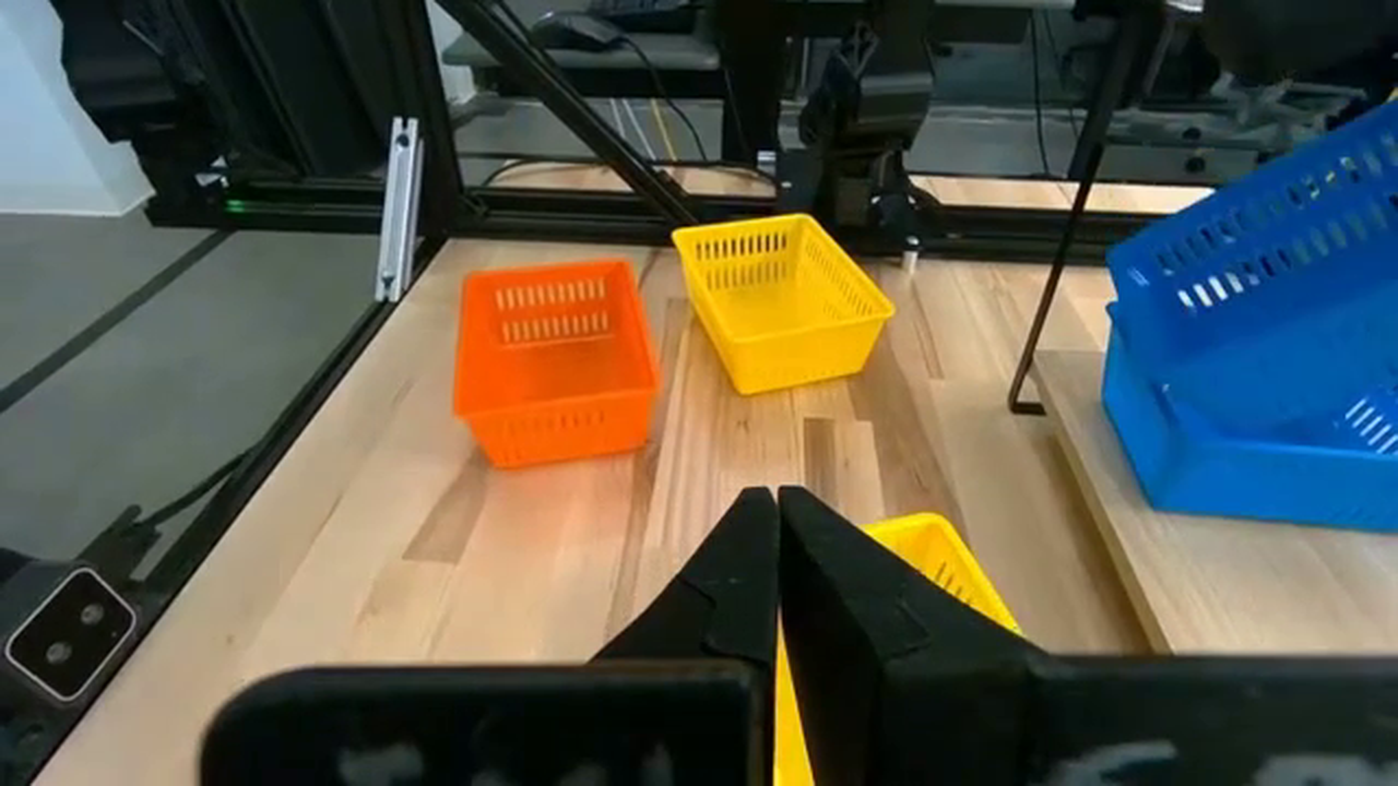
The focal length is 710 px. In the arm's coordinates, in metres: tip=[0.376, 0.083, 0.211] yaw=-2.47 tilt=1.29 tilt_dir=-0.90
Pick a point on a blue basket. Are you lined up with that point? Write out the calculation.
Blue basket: at (1298, 339)
Where the gripper would land if lowered straight down: below the picture
Gap right in the picture ≈ 0.248 m
Gap up in the picture ≈ 0.185 m
Picture right, in the arm's axes = (cos(yaw), sin(yaw)) = (cos(-2.47), sin(-2.47)) = (-0.783, -0.622)
Picture up, in the arm's axes = (-sin(yaw), cos(yaw)) = (0.622, -0.783)
Move = gap right × picture right + gap up × picture up = 0.248 × (-0.783, -0.622) + 0.185 × (0.622, -0.783) = (-0.079, -0.299) m
Target = tip + move = (0.376, 0.083) + (-0.079, -0.299) = (0.297, -0.216) m
Distance to move = √((-0.079)² + (-0.299)²) = 0.309 m
Lined up (within 0.02 m)? 0.309 ≥ 0.02, so no
